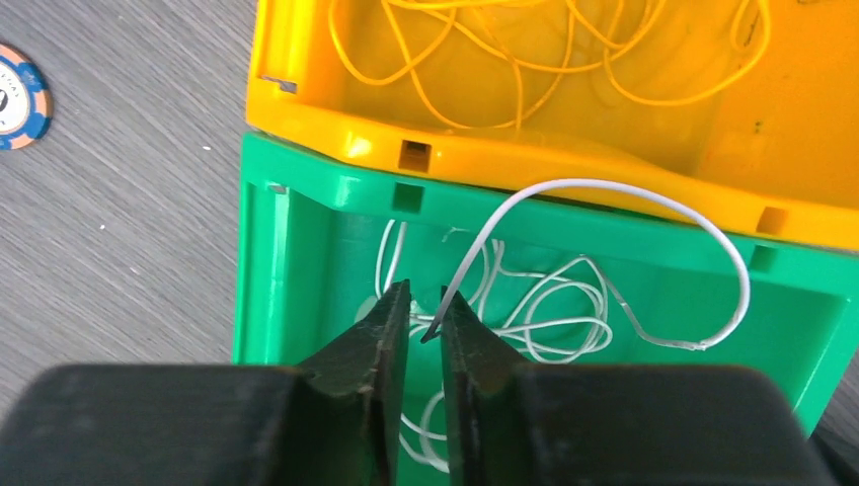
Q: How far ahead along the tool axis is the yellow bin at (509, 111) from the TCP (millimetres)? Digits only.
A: 66
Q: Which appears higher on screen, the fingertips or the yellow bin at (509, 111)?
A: the yellow bin at (509, 111)
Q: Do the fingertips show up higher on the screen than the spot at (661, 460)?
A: yes
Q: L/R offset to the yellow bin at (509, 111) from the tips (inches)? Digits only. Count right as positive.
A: 1.3
